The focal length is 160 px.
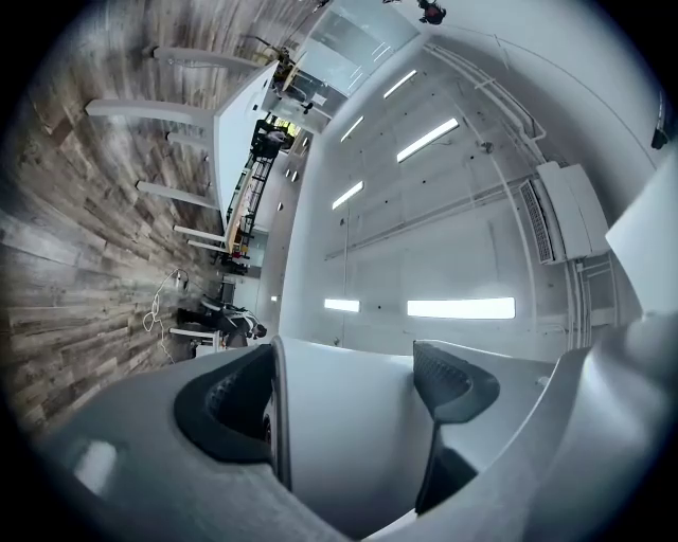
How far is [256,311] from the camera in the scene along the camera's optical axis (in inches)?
276.74

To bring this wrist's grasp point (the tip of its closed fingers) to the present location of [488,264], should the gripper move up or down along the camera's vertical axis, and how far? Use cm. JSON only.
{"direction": "up", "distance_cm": 9.2}

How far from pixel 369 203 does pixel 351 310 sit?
2718 millimetres

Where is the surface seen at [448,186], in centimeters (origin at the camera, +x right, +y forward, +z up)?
(177.6, 217.0, 132.1)

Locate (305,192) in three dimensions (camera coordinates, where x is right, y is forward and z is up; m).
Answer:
(-1.049, 4.579, 2.304)

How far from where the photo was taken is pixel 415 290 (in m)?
2.263

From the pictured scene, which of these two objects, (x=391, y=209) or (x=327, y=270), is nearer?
(x=391, y=209)

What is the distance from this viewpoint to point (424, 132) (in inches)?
106.10

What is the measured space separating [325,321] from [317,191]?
3.945 m

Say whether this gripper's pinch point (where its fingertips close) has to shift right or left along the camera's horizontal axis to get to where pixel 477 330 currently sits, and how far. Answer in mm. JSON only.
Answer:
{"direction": "right", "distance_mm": 1531}

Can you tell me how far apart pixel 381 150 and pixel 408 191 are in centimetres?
201.9

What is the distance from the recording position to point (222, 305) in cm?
212.8

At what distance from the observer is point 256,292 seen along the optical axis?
7199 millimetres

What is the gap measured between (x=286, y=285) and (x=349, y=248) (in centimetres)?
186.0

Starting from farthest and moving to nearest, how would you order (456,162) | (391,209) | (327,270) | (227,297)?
(227,297)
(327,270)
(391,209)
(456,162)

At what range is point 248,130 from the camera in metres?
0.661

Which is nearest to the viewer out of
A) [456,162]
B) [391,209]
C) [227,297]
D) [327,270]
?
[456,162]

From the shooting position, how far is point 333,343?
3.464 meters

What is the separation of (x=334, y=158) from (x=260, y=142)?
12.473 ft

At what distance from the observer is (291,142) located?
235.2 cm

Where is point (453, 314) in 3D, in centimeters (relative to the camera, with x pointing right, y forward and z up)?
(106.7, 128.8, -44.7)

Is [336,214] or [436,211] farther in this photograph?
[336,214]

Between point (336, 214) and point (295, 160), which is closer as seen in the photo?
point (336, 214)

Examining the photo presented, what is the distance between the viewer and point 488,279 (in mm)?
1467

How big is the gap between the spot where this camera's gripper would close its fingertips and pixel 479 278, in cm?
220.7

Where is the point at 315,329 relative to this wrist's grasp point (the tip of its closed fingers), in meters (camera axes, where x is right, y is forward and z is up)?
(-0.691, 4.101, -1.667)

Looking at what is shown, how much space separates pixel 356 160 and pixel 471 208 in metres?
4.404
